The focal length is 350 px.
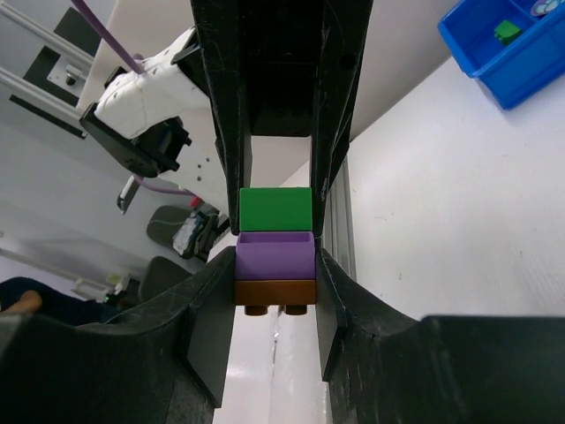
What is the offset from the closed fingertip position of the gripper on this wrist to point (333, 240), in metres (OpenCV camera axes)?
(0.089, 0.041, 0.526)

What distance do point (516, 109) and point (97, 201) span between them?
3.092 metres

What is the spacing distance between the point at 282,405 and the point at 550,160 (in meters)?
0.516

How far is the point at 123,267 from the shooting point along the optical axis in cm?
299.1

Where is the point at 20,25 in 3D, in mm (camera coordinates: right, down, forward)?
(-671, -459, 856)

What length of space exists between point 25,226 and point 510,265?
3.226 meters

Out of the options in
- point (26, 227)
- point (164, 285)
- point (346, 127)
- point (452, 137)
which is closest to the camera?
point (346, 127)

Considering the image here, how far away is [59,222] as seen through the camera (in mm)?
2682

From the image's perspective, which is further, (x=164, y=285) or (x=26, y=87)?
(x=164, y=285)

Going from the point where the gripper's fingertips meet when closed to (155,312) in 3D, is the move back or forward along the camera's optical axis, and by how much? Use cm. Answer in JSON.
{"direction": "back", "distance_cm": 7.2}

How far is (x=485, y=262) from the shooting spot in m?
0.404

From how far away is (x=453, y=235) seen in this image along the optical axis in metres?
0.458

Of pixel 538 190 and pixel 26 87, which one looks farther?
pixel 26 87

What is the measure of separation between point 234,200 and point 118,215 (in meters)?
3.151

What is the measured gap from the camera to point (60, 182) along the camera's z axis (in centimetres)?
275.8

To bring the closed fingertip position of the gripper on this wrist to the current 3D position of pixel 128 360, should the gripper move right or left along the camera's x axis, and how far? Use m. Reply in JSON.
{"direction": "left", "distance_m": 0.018}

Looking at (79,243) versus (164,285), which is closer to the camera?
(164,285)

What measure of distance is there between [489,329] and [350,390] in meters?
0.039

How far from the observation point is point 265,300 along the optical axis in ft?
0.439

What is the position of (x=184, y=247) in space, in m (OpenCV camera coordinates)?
(-0.858, 0.311, 2.821)

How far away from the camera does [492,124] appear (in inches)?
19.42

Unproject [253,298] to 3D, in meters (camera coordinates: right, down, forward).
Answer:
(-0.014, 0.034, 0.134)

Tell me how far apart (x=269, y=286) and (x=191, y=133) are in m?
0.792

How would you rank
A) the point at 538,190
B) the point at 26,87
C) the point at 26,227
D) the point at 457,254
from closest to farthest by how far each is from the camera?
1. the point at 538,190
2. the point at 457,254
3. the point at 26,87
4. the point at 26,227

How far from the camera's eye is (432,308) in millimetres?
431

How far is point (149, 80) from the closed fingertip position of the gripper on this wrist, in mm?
285

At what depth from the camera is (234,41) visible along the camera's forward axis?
0.152m
